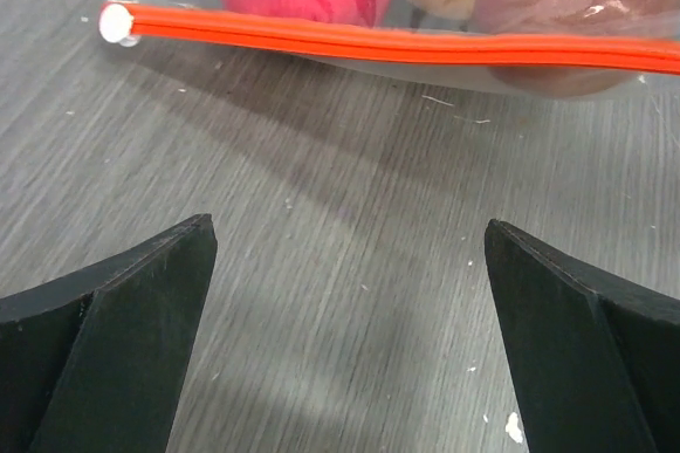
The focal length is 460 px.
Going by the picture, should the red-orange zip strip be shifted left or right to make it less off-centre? Right.
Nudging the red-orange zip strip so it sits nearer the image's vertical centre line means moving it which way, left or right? Right.
